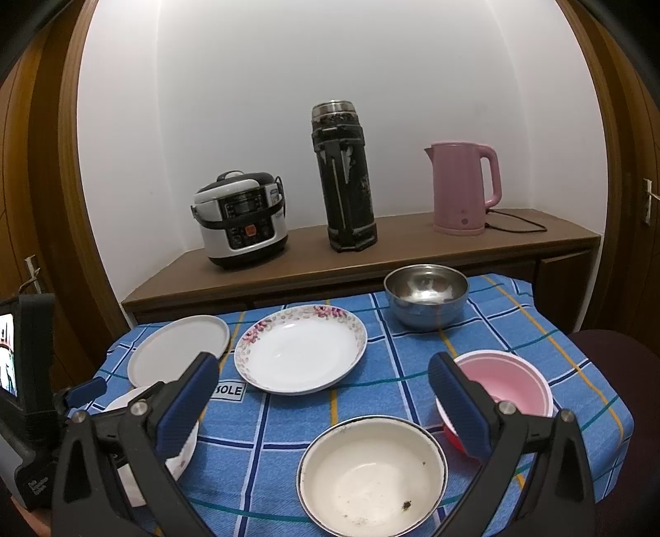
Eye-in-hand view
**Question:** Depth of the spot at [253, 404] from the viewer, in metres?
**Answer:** Close to 0.261 m.

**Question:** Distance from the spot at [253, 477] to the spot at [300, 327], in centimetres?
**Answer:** Around 23.3 cm, point to point.

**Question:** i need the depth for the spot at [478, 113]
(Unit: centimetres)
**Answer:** Depth: 63.4 cm.

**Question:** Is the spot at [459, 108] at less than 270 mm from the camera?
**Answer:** No

